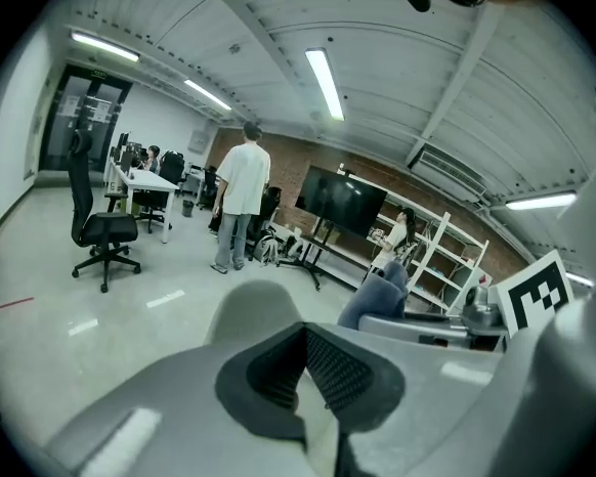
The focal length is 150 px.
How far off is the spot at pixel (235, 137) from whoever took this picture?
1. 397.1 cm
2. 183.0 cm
1

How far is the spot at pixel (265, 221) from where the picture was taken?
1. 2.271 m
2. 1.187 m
1

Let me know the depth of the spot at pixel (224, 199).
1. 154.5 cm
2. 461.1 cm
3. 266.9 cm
1

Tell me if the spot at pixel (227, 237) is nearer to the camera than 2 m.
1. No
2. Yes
2

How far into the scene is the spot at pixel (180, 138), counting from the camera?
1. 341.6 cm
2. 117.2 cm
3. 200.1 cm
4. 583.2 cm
1

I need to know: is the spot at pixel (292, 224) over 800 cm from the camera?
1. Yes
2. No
2

